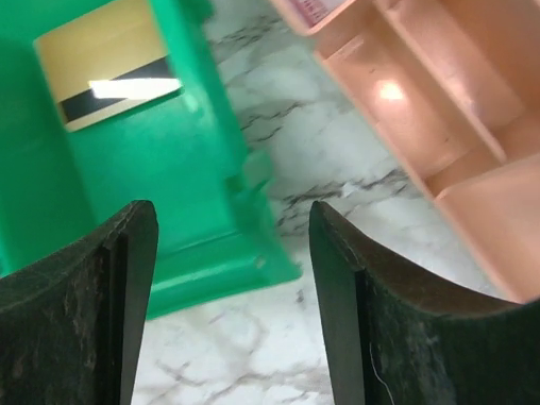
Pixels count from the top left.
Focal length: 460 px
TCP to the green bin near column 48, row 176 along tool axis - 6.3 centimeters
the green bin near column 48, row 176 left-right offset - 9.8 centimeters to the left
